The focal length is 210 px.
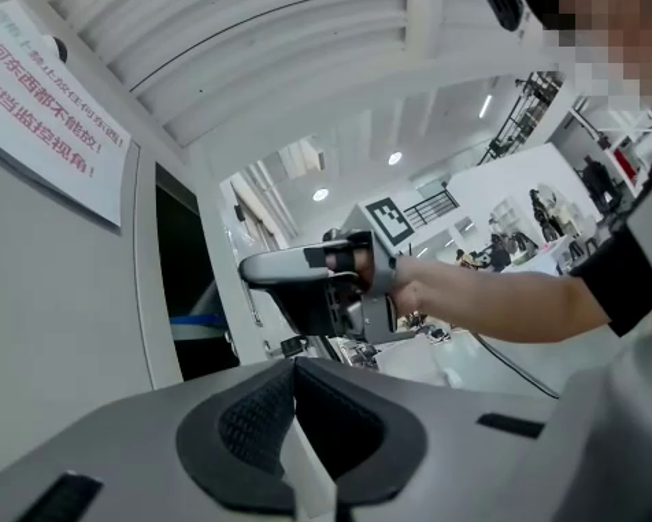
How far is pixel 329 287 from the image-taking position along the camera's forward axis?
221 mm

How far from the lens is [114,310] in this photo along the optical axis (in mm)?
91

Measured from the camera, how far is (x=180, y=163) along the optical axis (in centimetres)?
100.2

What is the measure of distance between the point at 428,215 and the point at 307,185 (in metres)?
4.35

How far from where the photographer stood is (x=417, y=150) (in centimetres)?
621.4

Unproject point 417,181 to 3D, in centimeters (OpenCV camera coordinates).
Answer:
(336.9, -287.2, 714.7)

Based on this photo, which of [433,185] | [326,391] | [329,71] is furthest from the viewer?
[433,185]

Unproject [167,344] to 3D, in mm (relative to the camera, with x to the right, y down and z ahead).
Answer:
(-123, 67, 128)

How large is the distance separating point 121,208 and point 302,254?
0.566 feet

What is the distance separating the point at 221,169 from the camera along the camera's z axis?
1.16m

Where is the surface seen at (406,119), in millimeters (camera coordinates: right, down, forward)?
(2317, -3873, 5026)

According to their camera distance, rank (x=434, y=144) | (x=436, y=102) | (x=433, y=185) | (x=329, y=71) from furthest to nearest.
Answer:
1. (x=433, y=185)
2. (x=434, y=144)
3. (x=436, y=102)
4. (x=329, y=71)

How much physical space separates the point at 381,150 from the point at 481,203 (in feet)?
11.32

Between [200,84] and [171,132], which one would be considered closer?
[200,84]

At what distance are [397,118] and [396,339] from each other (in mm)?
6404

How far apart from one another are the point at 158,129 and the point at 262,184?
151.54 inches

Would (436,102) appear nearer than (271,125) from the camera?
No

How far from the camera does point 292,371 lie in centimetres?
9.5

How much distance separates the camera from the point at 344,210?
6855 millimetres

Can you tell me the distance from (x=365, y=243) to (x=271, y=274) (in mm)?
97

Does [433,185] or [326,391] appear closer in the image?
[326,391]

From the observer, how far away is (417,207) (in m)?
7.08

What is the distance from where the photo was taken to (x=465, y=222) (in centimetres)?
671.0
